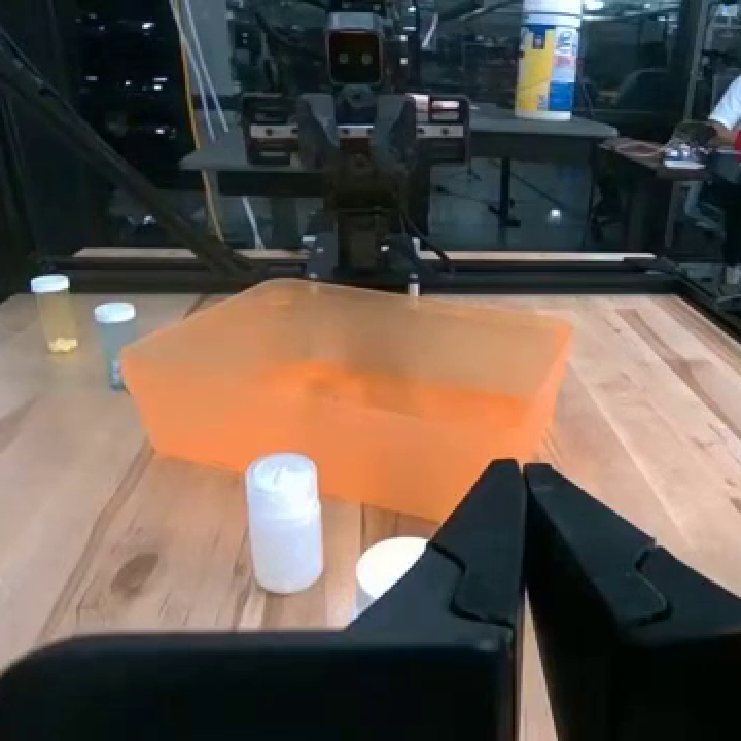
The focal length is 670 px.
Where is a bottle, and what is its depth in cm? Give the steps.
Position in the image: (278, 476)
Edges: (279, 453), (291, 591)
Span in the image = sqrt((291 - 279)^2 + (591 - 453)^2) = 139 px
Actual span: about 6.5 cm
Depth = focal length * actual span / span in the image = 670 * 6.5 / 139 = 31.3 cm
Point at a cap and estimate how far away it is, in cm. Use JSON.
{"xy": [114, 311], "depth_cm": 48.4}
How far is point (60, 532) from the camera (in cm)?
35.0
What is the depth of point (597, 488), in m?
0.411
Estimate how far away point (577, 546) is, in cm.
7.5
